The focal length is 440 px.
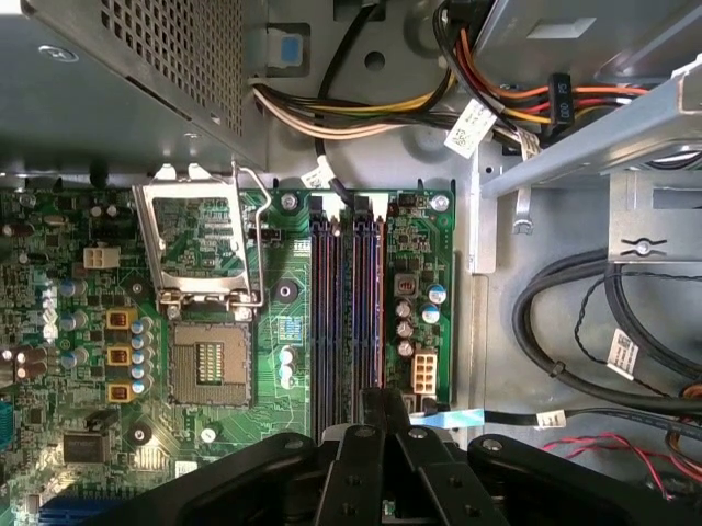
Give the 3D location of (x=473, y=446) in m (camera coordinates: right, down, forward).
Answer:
(0.030, 0.044, 0.106)

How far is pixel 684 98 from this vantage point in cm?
7.0

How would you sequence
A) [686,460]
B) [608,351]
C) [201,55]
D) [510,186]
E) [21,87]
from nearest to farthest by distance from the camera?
[21,87] < [201,55] < [510,186] < [686,460] < [608,351]

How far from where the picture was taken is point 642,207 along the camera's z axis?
16.0 centimetres

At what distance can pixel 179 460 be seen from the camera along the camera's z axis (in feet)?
0.721

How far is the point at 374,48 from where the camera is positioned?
21.4 cm

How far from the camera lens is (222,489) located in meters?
0.086

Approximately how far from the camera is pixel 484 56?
0.538 ft

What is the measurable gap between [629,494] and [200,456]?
0.195m

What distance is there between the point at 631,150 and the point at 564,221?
118 millimetres

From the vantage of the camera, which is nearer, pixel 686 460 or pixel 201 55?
pixel 201 55

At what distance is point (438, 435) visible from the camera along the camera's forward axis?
0.115 m

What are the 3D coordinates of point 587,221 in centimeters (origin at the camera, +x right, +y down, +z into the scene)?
(11.9, -2.3, 21.7)

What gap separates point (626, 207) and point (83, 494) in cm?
28.7

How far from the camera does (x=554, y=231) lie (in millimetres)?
218

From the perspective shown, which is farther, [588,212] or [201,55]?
[588,212]

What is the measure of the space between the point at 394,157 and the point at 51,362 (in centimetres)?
20.4
